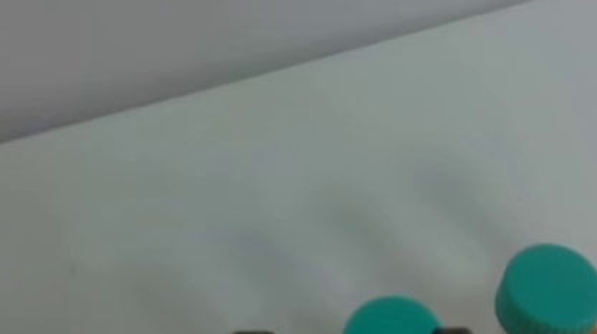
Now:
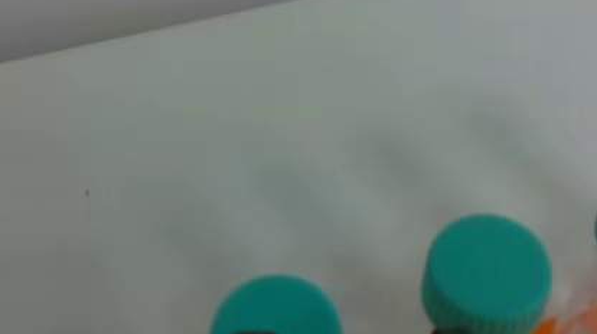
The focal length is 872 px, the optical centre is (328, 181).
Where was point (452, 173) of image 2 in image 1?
[406, 235]
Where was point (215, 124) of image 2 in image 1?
[188, 196]
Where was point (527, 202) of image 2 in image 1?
[475, 259]
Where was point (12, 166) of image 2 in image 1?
[1, 243]
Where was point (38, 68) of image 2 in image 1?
[25, 149]
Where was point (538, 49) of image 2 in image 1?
[487, 115]
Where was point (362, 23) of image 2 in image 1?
[325, 96]
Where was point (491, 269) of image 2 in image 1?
out of view
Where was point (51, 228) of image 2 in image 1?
[37, 300]
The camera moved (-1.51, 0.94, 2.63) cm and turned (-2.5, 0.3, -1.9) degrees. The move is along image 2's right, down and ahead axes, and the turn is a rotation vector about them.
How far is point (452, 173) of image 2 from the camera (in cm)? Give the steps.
Match in image 1: (406, 235)
Lens distortion: small
With the camera's turn undone = (406, 235) rotated by (2.5, -0.3, 1.9) degrees = (400, 199)
Disparity in x = 400 - 452 = -52 px
Pixels from centre = 400 - 328 = 72 px
Depth = (focal length · move right - pixels from centre · move ahead) / disparity = (872 · (-1.51) - 72 · 2.63) / (-52) = (-1316.72 - 189.36) / (-52) = -1506.08 / (-52) = 29.0 cm
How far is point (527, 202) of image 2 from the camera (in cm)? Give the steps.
Match in image 1: (475, 259)
Lens distortion: small
With the camera's turn undone = (475, 259) rotated by (2.5, -0.3, 1.9) degrees = (468, 225)
Disparity in x = 468 - 527 = -59 px
Pixels from centre = 468 - 328 = 140 px
Depth = (focal length · move right - pixels from centre · move ahead) / disparity = (872 · (-1.51) - 140 · 2.63) / (-59) = (-1316.72 - 368.2) / (-59) = -1684.92 / (-59) = 28.6 cm
